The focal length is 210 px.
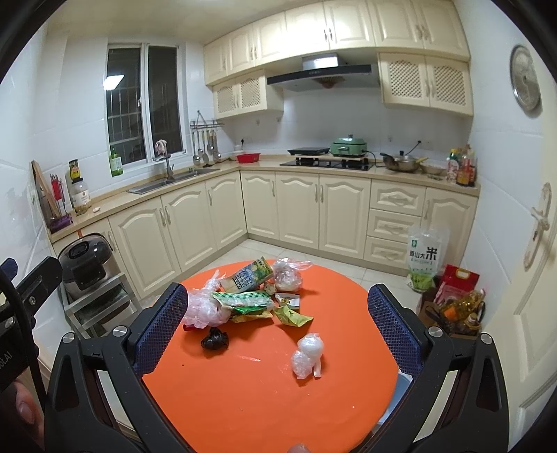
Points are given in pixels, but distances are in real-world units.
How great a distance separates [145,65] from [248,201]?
6.052 ft

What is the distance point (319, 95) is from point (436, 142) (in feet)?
4.013

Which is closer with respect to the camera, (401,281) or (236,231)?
(401,281)

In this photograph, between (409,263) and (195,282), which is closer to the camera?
(195,282)

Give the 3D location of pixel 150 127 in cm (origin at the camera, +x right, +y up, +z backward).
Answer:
(-123.3, 95.2, -170.0)

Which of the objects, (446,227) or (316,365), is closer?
(316,365)

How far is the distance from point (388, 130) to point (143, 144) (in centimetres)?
232.1

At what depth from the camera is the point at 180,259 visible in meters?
1.633

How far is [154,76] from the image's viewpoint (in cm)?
153.7

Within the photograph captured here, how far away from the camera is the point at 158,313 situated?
3.26 inches

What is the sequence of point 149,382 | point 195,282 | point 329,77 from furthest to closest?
point 329,77, point 195,282, point 149,382

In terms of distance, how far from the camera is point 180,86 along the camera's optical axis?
70.97 inches

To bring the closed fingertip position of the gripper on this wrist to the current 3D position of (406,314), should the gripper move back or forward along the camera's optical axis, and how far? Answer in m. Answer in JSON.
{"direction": "back", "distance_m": 0.050}

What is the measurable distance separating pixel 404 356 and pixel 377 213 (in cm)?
156.2

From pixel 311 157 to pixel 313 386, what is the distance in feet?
5.578

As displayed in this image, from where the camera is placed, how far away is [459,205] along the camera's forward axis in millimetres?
1070

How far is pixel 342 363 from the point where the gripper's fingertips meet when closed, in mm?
303

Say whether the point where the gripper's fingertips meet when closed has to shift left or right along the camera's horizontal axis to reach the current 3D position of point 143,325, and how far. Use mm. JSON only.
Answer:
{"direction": "left", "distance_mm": 58}

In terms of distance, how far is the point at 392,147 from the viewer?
1675mm

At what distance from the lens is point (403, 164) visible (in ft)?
4.477

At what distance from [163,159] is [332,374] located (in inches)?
80.26

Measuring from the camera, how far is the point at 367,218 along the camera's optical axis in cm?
152.1

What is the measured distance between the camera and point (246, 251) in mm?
2101

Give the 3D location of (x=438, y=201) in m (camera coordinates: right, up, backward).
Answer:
(1.116, 0.157, -1.162)

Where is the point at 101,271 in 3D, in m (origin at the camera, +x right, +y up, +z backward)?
(-0.700, -0.188, -0.640)

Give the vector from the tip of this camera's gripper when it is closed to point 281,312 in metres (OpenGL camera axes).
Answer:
(0.011, -0.141, -0.282)

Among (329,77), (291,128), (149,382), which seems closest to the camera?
(149,382)
